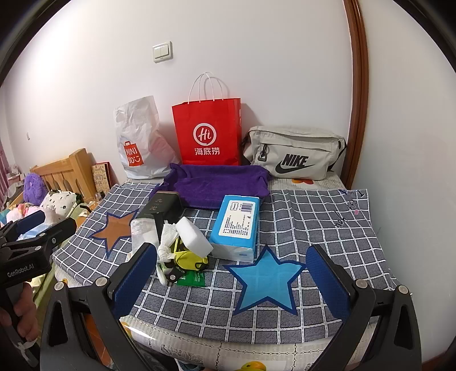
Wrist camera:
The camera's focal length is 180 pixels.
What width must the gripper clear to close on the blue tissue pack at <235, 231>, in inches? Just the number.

3.6

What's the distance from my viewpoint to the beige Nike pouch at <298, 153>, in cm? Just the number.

56.4

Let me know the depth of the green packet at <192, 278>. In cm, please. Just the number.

30.5

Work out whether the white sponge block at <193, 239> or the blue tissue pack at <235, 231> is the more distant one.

blue tissue pack

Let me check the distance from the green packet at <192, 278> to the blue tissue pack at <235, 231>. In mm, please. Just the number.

129

